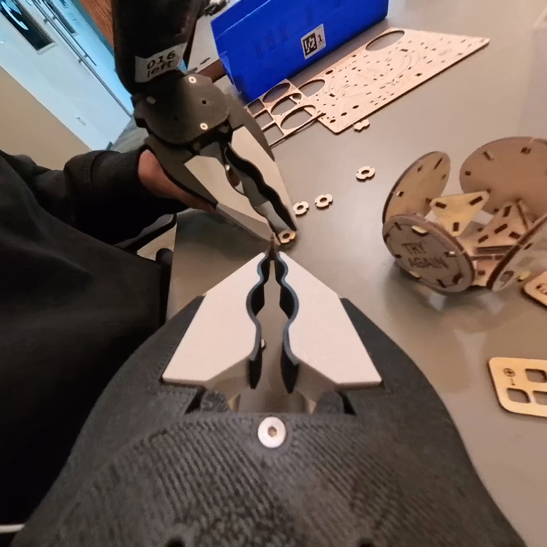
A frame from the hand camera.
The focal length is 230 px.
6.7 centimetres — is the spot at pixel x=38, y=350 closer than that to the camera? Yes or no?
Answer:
No.
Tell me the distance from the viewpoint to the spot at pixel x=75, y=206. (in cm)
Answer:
27.4 centimetres.
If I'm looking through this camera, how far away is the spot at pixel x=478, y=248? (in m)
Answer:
0.140 metres.
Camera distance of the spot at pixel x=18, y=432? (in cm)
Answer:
13.2 centimetres.
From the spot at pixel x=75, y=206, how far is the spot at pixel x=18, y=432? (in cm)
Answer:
24.0 centimetres.
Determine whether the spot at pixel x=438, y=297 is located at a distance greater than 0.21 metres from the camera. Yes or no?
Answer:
No.
